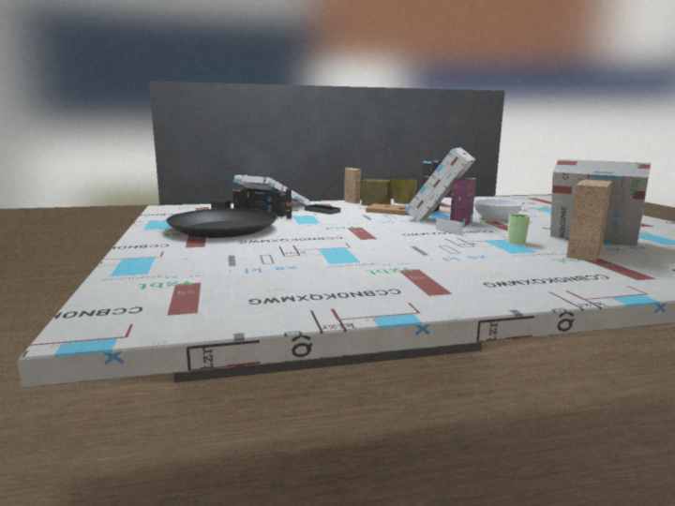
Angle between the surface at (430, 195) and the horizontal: 90°
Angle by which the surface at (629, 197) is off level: 65°
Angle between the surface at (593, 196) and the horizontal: 90°
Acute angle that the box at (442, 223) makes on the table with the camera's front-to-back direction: 37°
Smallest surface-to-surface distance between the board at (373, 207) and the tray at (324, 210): 6 cm
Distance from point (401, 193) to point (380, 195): 7 cm
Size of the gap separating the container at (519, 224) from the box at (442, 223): 9 cm
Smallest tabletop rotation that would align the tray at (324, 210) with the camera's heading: 52°
